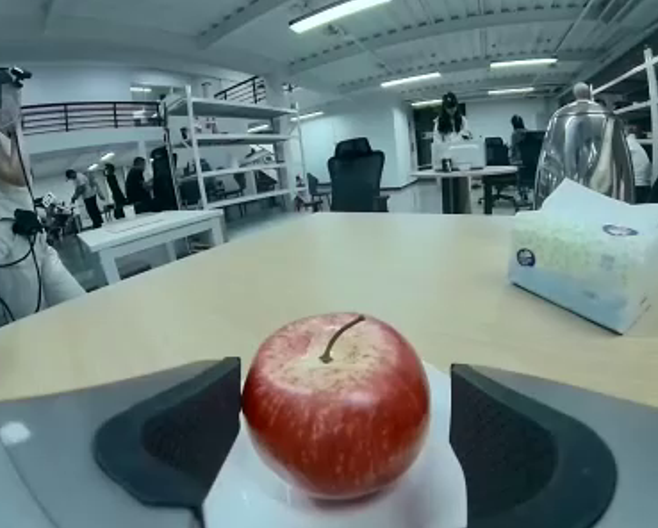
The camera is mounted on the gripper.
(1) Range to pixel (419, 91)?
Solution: About 4.434 meters
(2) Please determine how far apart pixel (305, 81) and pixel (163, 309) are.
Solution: About 5.302 meters
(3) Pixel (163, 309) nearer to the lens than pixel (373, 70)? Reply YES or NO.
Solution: YES
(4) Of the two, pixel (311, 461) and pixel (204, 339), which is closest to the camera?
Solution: Pixel (311, 461)
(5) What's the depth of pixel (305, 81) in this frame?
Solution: About 4.342 meters
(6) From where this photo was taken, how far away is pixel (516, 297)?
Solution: About 0.232 meters
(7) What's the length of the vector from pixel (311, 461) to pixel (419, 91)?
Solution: About 5.802 meters
